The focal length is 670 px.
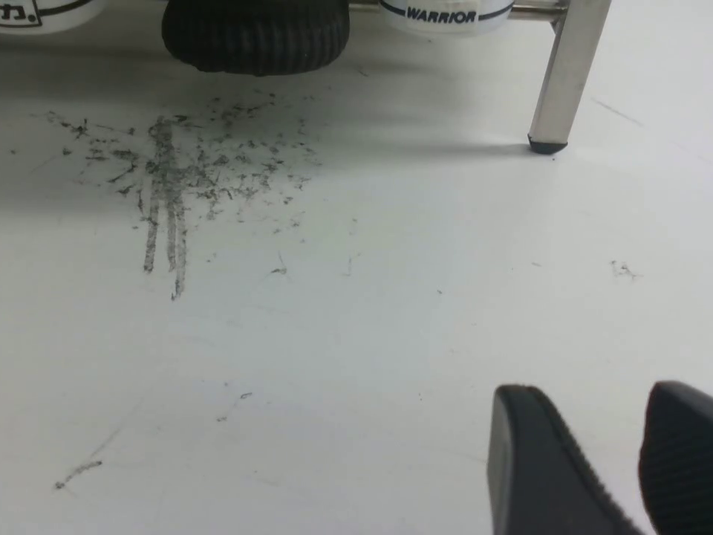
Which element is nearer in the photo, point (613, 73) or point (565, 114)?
point (565, 114)

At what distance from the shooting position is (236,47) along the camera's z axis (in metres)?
0.289

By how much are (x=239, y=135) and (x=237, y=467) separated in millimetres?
218

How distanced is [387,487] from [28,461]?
0.128 m

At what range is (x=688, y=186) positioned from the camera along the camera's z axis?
1.266 ft

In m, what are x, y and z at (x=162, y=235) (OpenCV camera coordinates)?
(-0.095, -0.016, 0.328)

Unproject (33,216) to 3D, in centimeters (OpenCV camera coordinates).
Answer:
(-16.2, -2.5, 33.2)

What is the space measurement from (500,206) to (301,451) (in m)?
0.181

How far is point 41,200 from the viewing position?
1.115ft

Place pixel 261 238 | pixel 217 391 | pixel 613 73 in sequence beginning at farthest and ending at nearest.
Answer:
pixel 613 73 > pixel 261 238 > pixel 217 391

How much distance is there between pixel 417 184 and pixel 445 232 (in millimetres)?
42

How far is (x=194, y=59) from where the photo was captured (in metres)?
0.300

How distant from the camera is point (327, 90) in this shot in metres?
0.442

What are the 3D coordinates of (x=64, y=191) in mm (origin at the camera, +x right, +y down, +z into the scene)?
(-153, -40, 347)

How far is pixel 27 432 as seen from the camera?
243 millimetres

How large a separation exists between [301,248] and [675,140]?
0.813ft

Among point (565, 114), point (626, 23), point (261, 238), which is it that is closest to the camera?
point (261, 238)

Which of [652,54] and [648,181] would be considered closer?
[648,181]

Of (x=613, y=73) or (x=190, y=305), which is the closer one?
(x=190, y=305)

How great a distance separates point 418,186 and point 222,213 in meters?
0.108

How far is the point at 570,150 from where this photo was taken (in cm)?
40.5

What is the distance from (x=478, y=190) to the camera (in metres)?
0.372

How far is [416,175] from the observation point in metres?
0.378
